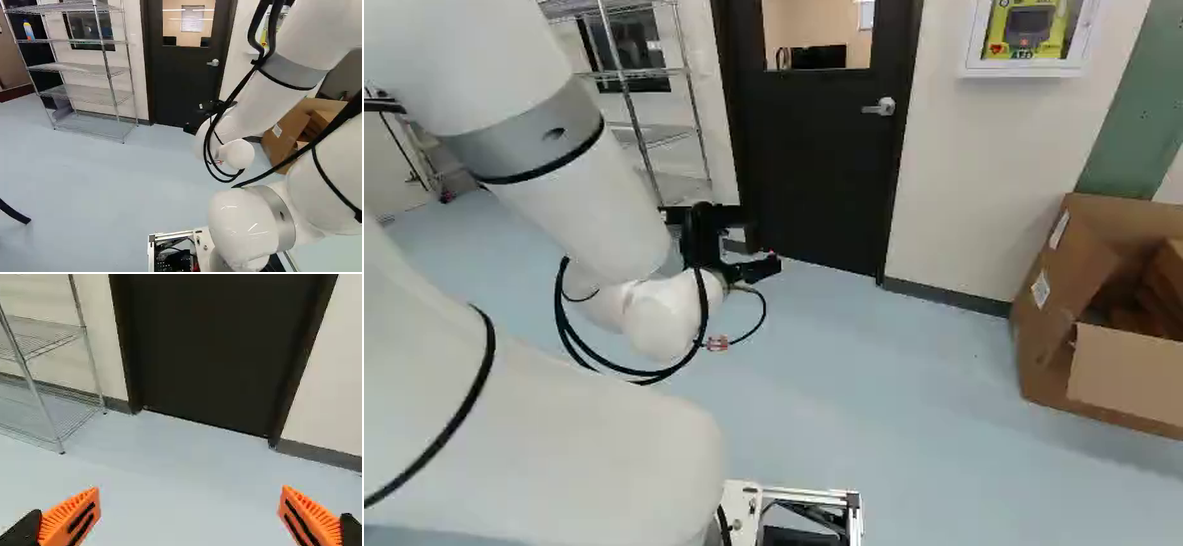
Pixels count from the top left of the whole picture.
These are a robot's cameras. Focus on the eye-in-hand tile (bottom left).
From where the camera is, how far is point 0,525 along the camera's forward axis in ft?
3.214

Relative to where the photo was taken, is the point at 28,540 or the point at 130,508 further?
the point at 130,508

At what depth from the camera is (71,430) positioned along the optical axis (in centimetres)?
147.6

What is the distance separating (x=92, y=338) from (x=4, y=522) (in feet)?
3.407

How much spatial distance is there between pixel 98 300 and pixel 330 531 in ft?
4.742

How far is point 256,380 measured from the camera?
1285mm

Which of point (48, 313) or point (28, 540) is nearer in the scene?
point (28, 540)

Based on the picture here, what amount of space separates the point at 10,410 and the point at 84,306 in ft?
2.907

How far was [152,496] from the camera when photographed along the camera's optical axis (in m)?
1.107

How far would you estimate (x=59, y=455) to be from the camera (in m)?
1.319

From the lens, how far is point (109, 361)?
1.503 metres

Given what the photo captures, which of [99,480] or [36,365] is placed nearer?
[99,480]

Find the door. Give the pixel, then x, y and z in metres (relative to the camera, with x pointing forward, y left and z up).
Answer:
(206, 319), at (1.230, -0.127, 0.435)

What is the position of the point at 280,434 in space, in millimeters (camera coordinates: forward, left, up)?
(1300, -543, -140)

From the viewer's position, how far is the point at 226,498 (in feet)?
3.596

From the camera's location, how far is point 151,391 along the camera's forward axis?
1588mm

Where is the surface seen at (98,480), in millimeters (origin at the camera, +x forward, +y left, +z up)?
(1180, 416, -356)

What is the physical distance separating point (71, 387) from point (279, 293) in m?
1.381
